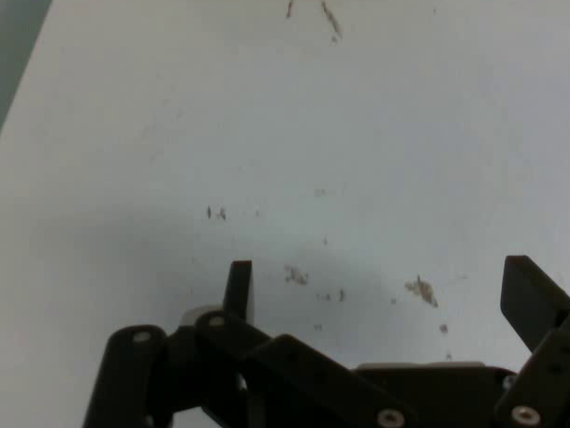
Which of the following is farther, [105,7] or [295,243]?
[105,7]

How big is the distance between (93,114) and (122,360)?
0.907ft

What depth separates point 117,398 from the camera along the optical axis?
4.30 inches

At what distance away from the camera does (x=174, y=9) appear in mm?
372

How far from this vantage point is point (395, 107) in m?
0.34

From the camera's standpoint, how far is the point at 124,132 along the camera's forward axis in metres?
0.36

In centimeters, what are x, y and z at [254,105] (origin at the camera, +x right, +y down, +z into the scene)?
(-1.9, -6.8, 35.1)

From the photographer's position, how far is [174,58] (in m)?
0.36

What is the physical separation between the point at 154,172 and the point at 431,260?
0.571 ft

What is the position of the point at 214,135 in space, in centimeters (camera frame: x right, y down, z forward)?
(-4.4, -4.9, 35.1)

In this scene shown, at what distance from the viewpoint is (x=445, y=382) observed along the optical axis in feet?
0.37

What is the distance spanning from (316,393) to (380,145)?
0.25 m

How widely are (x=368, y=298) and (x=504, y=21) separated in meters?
0.18

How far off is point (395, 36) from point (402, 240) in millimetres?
126

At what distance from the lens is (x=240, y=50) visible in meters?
0.36

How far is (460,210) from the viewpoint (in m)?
0.32

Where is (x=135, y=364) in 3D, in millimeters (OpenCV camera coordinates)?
(-31, 32, 119)

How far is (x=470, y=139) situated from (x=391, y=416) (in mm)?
259

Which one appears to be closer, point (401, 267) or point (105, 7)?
point (401, 267)

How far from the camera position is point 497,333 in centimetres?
30.5
